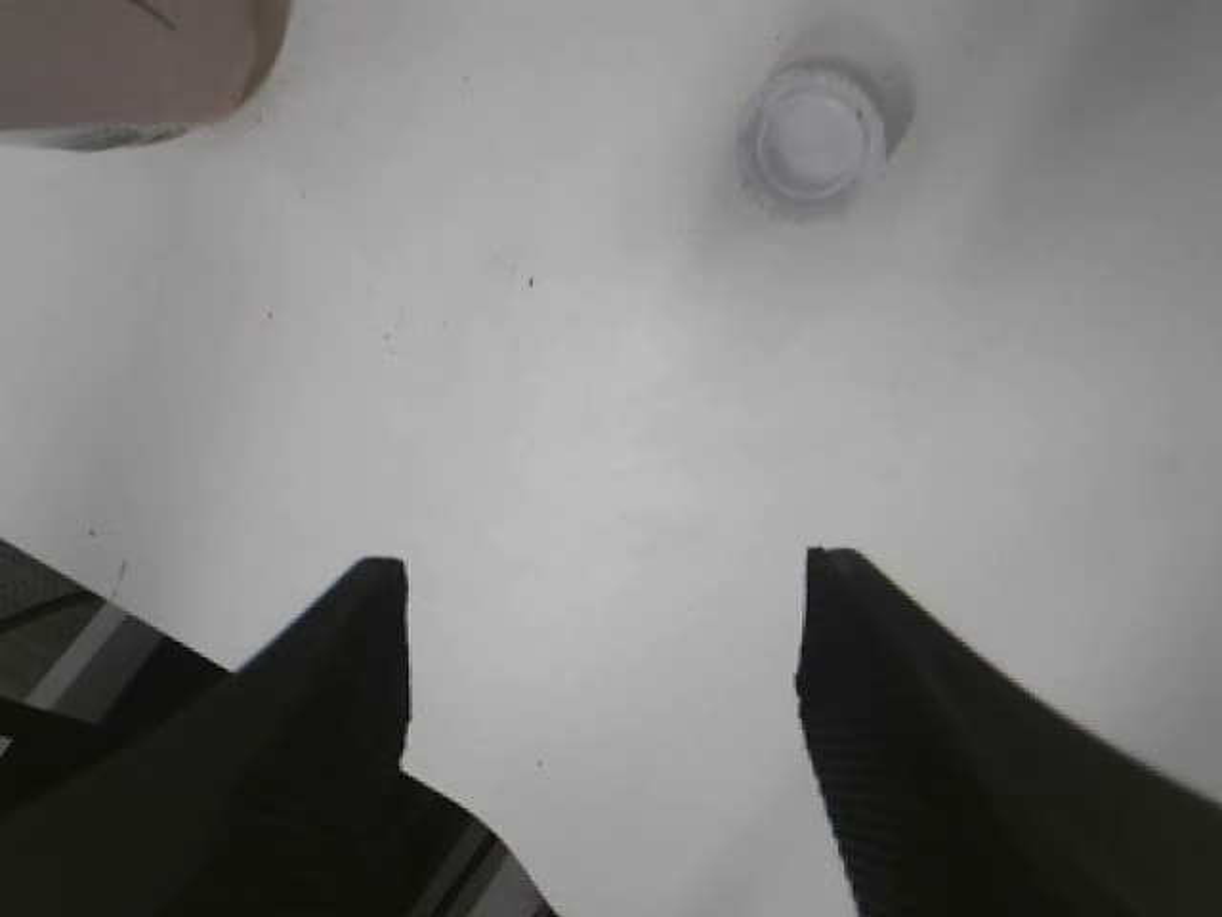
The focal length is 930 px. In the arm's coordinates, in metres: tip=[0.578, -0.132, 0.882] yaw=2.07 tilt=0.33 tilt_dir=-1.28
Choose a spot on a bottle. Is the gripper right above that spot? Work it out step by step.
Bottle: pixel (100, 75)
Spot straight below the gripper: (743, 381)
Offset right in the picture ≈ -0.116 m
Offset up in the picture ≈ 0.065 m
Picture right, in the arm's axes = (cos(yaw), sin(yaw)) = (cos(2.07), sin(2.07)) = (-0.479, 0.878)
Picture up, in the arm's axes = (-sin(yaw), cos(yaw)) = (-0.878, -0.479)
Move = offset right · picture right + offset up · picture up = -0.116 · (-0.479, 0.878) + 0.065 · (-0.878, -0.479) = (-0.002, -0.133) m
Goal = tip + move = (0.578, -0.132) + (-0.002, -0.133) = (0.576, -0.265) m
Length of the move = √((-0.002)² + (-0.133)²) = 0.133 m
Lined up (within 0.02 m)? 0.133 ≥ 0.02, so no
